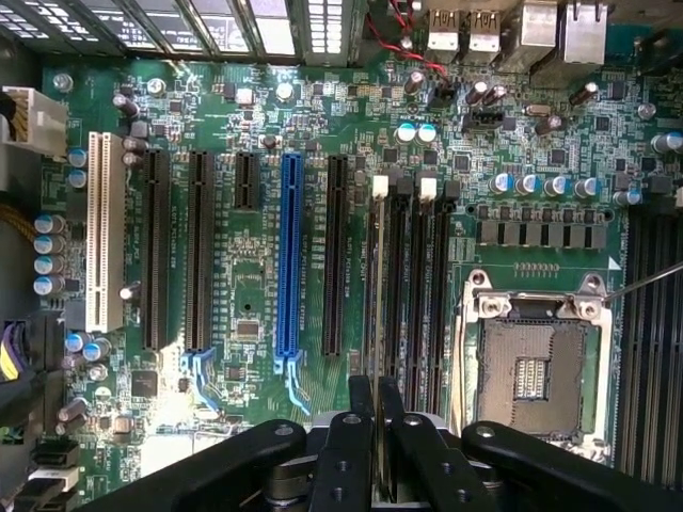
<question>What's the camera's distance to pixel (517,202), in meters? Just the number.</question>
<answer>0.198</answer>
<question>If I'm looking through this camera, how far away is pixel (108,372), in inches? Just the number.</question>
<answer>7.7</answer>
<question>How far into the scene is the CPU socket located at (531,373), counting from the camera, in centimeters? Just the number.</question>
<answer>19.9</answer>
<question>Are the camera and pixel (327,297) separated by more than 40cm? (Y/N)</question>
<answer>N.</answer>
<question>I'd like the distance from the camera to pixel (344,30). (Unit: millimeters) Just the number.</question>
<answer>160</answer>
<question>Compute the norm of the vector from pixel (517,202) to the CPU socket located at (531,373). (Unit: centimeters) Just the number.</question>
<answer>8.2</answer>
